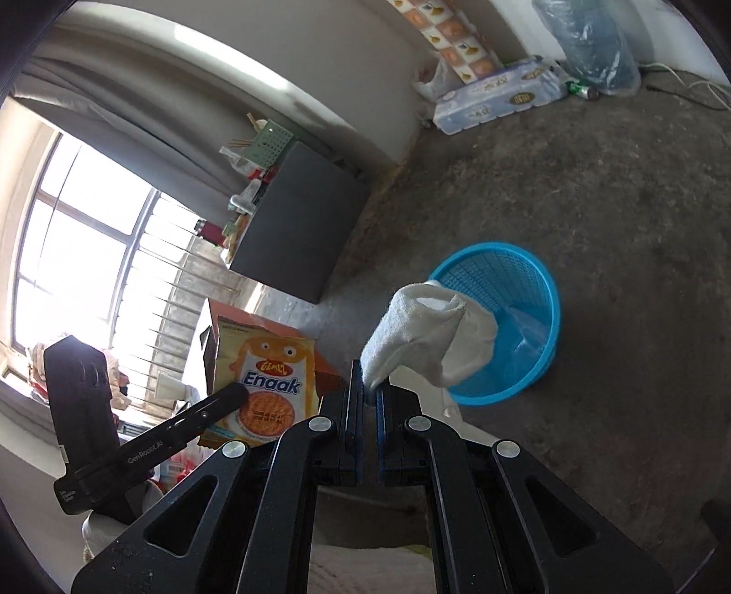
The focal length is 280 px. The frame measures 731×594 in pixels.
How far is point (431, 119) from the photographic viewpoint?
998mm

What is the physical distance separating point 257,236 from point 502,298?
81.8 cm

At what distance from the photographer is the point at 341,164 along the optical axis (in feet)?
3.75

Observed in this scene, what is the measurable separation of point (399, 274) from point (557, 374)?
21.32 inches

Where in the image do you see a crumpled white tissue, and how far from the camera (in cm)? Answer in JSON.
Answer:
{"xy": [425, 335], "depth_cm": 9.9}

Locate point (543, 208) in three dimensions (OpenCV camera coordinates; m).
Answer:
(0.414, -0.226, 0.567)

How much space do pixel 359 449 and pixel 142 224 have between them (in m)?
2.38

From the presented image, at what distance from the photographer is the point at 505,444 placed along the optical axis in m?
0.07

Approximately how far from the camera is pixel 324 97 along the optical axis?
80.8cm

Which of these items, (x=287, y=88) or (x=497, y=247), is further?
(x=287, y=88)

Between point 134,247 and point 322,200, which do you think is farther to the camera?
point 134,247

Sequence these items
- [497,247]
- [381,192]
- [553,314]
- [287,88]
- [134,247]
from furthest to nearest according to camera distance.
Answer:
[134,247] → [381,192] → [287,88] → [497,247] → [553,314]

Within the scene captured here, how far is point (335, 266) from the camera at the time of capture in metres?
1.14

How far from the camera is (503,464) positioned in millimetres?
59

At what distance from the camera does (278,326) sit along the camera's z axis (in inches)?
42.64

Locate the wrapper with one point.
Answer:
(264, 370)

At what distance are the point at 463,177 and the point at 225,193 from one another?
1008 mm

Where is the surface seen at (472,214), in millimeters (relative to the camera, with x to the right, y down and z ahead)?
(277, -243, 724)

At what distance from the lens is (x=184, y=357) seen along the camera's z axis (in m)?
2.03
